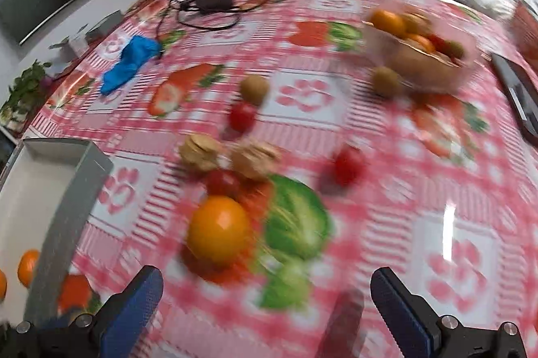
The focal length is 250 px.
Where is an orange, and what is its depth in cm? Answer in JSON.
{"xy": [218, 229], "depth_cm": 11.9}
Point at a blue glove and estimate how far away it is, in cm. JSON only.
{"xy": [140, 49], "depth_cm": 27.1}
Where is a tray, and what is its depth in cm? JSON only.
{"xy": [50, 184], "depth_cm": 20.8}
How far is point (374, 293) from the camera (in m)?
0.103
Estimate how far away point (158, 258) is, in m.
0.148
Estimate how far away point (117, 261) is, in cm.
15.2
